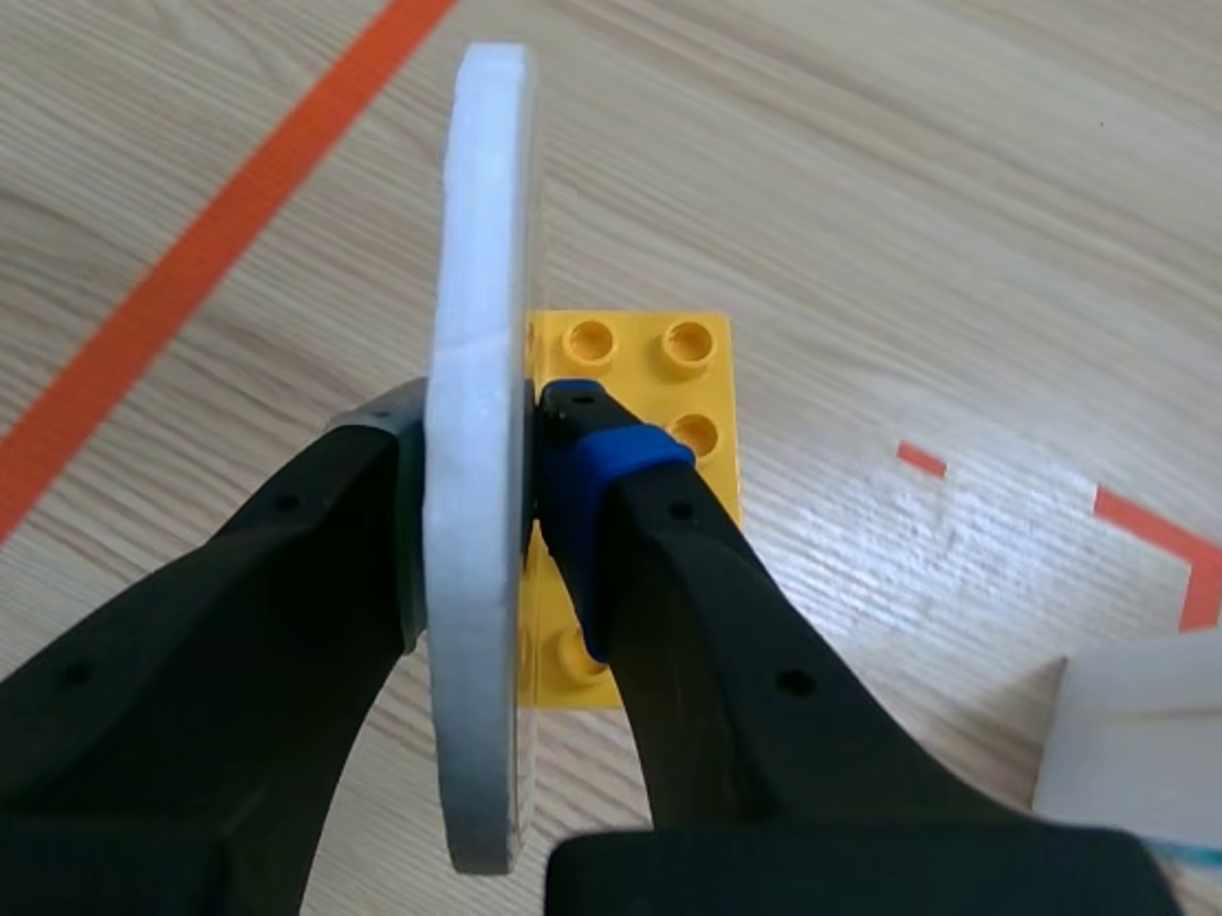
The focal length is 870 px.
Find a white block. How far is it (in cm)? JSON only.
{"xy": [1172, 743], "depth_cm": 19.0}
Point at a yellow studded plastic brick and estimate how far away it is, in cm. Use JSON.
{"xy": [644, 355], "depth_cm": 16.9}
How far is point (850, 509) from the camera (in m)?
0.253
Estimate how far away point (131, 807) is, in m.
0.059
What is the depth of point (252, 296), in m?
0.257
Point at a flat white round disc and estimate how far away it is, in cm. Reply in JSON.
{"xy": [478, 190], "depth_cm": 8.6}
